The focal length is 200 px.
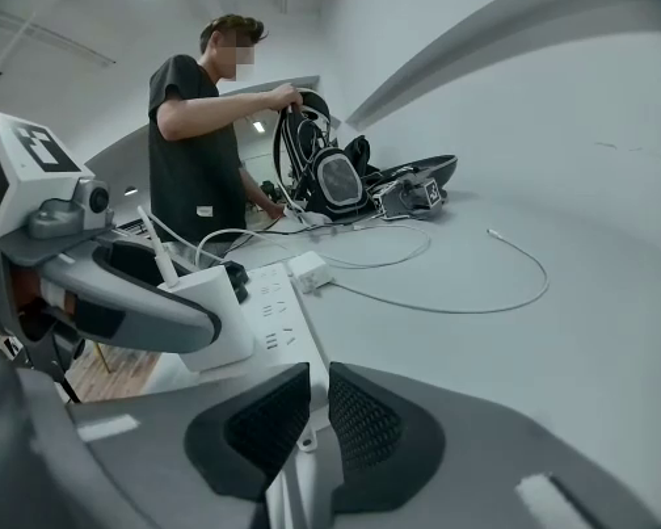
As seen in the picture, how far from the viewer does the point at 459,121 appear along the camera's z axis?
824mm

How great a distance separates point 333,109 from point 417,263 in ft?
9.074

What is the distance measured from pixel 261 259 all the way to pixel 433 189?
0.435 meters

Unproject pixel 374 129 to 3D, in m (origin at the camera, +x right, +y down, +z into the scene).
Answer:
(0.473, -1.440, 1.847)

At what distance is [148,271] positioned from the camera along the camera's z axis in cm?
12.2

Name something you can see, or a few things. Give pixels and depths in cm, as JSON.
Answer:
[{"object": "power strip", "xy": [278, 315], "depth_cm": 17.3}]

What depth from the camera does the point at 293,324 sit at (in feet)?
0.520

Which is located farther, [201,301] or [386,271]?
[386,271]

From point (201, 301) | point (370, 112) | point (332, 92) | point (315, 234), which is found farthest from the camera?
point (332, 92)

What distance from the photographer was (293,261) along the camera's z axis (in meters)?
0.282

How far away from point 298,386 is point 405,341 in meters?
0.110

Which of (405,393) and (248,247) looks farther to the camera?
(248,247)

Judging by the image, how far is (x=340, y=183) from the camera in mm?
510

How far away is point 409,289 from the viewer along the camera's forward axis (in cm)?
23.0

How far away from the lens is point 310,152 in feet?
1.578

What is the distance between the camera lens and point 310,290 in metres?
0.258

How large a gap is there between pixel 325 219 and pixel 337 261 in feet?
0.779

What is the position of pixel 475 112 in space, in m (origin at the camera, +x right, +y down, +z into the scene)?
(0.718, -0.752, 0.704)
